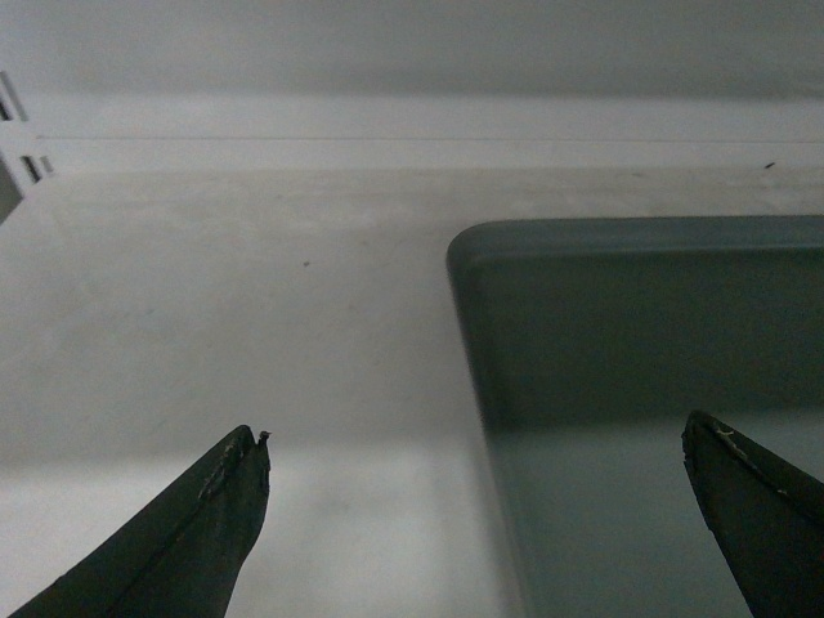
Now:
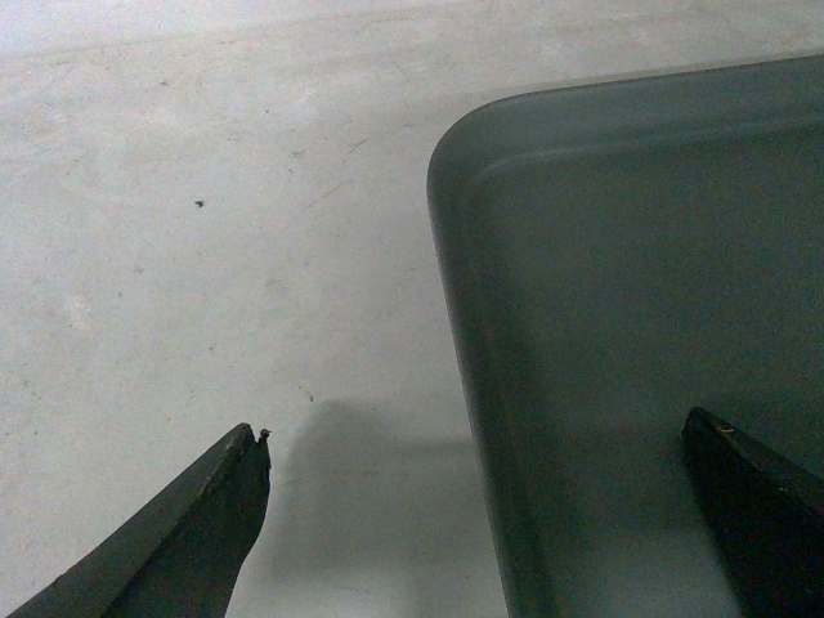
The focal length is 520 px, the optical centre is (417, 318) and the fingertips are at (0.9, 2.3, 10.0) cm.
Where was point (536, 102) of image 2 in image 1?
[506, 226]
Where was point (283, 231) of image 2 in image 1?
[356, 283]
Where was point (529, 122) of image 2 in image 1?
[502, 236]
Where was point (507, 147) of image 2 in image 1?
[489, 248]
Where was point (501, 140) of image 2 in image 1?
[486, 244]
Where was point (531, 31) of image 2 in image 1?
[505, 190]
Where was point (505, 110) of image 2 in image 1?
[488, 228]
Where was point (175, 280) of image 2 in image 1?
[291, 301]
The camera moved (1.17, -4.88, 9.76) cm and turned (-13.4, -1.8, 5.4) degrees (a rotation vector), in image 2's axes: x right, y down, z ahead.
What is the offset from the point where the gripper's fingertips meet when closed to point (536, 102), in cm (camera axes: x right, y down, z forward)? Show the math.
In image 1: (506, 226)
Lens distortion: small
Corrected for the turn = (506, 226) rotated by (13.4, 1.8, -5.4) degrees = (514, 82)
Parallax in x = 514 - 536 = -22 px
Pixels from centre = 514 - 417 = 97 px
Depth = (focal length * move right - pixels from centre * move ahead) / parallax = (520 * 1.17 - 97 * 9.76) / (-22) = (608.4 - 946.72) / (-22) = -338.32 / (-22) = 15.4 cm
Right of the camera = (x - centre x) * depth / focal length = (536 - 417) * 15.4 / 520 = 3.5 cm
Down from the camera = (y - centre y) * depth / focal length = (102 - 318) * 15.4 / 520 = -6.4 cm
Offset = (right, down, depth) - fingertips = (3.5, -6.4, 15.4) - (0.9, 2.3, 10.0) = (2.6, -8.7, 5.4) cm
Would closing now pinch that exact spot? no
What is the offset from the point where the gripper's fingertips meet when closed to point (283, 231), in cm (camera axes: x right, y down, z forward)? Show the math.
In image 1: (356, 283)
Lens distortion: small
Corrected for the turn = (356, 283) rotated by (13.4, 1.8, -5.4) degrees = (361, 163)
Parallax in x = 361 - 283 = 78 px
Pixels from centre = 361 - 417 = -56 px
Depth = (focal length * move right - pixels from centre * move ahead) / parallax = (520 * 1.17 - (-56) * 9.76) / 78 = (608.4 - (-546.56)) / 78 = 1154.96 / 78 = 14.8 cm
Right of the camera = (x - centre x) * depth / focal length = (283 - 417) * 14.8 / 520 = -3.8 cm
Down from the camera = (y - centre y) * depth / focal length = (231 - 318) * 14.8 / 520 = -2.5 cm
Offset = (right, down, depth) - fingertips = (-3.8, -2.5, 14.8) - (0.9, 2.3, 10.0) = (-4.7, -4.8, 4.8) cm
Would closing now pinch that exact spot? no
